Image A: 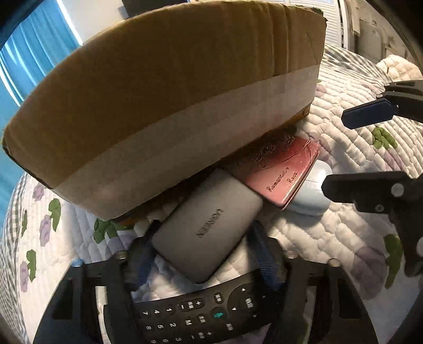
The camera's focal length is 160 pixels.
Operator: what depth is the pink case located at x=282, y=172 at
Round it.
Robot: 4 inches
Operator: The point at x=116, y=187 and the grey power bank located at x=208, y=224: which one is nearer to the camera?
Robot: the point at x=116, y=187
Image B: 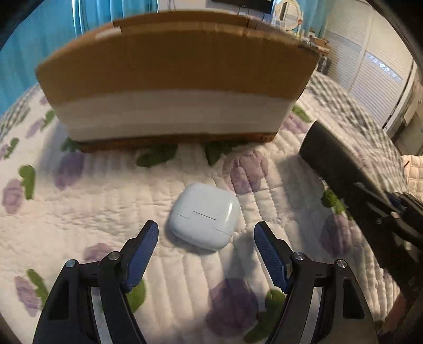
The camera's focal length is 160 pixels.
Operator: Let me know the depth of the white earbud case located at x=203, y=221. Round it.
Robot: 4 inches
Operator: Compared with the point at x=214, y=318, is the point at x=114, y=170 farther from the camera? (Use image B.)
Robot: yes
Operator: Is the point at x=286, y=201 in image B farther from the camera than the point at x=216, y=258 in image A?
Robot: yes
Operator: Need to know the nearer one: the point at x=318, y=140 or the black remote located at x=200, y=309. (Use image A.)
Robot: the black remote located at x=200, y=309
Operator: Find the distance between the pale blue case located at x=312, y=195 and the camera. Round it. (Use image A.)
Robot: 4 inches
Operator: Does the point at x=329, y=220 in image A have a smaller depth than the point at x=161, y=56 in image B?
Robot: no
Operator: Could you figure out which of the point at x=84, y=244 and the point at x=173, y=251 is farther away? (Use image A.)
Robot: the point at x=84, y=244
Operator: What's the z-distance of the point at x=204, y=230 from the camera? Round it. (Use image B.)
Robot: 4 inches
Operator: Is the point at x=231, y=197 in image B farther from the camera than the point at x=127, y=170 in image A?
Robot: yes
